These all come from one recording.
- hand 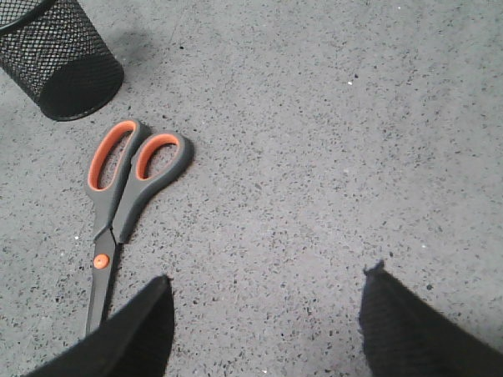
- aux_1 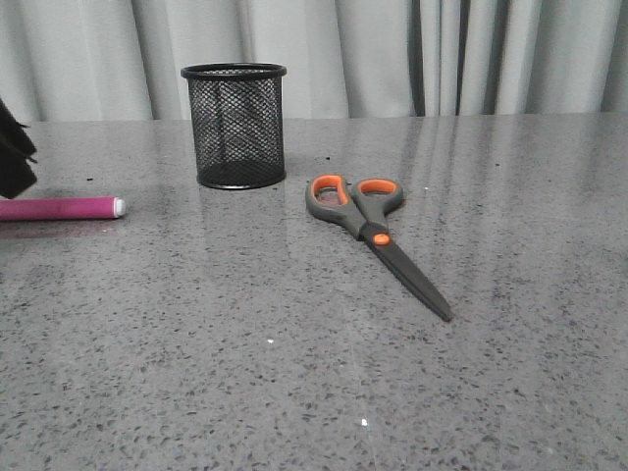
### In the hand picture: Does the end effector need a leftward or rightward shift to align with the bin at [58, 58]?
left

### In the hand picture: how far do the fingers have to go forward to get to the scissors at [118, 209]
17.1 centimeters

